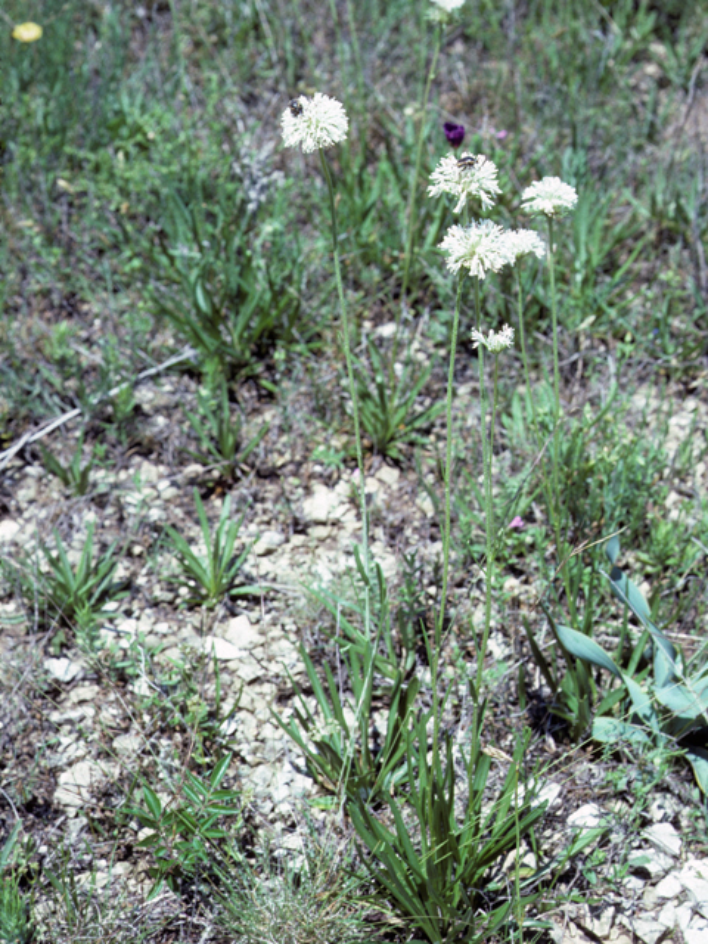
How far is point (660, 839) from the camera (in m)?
2.133
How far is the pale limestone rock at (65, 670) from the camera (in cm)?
256.8
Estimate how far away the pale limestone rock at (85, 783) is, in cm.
231.4
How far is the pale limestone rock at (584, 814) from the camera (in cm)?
215.4
